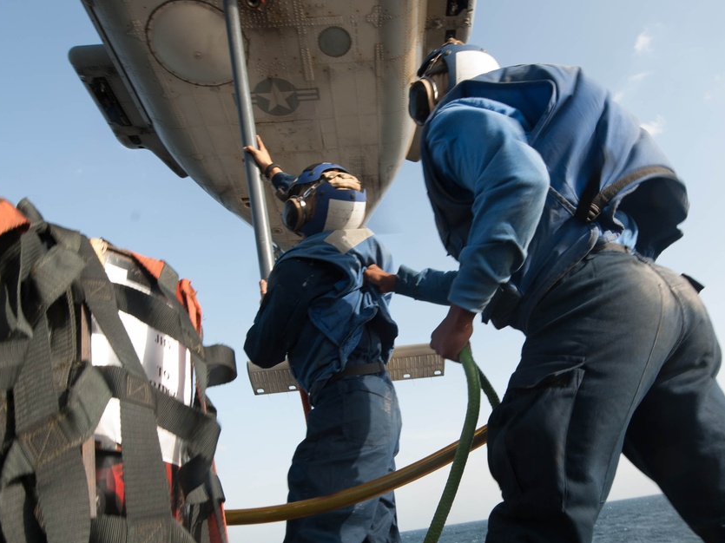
Find the distance between the navy blue trousers at (x=356, y=535) and the yellow hose at (x=353, y=490).
Answer:
approximately 0.5 ft
Work out how far the yellow hose at (x=353, y=490) is from the camera's viewpoint.
Answer:
approximately 6.1 ft
width check, the yellow hose at (x=353, y=490) vs 0.08 ft: is it wider
Answer:
yes
Estimate the camera's range to the navy blue trousers at (x=356, y=535).
Answer:
approximately 6.3 ft
